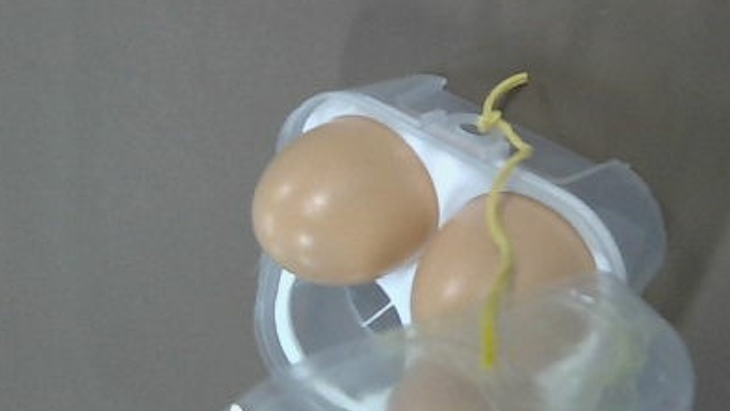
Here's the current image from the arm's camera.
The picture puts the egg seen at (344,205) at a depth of 202 mm.
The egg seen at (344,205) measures 42 mm across.
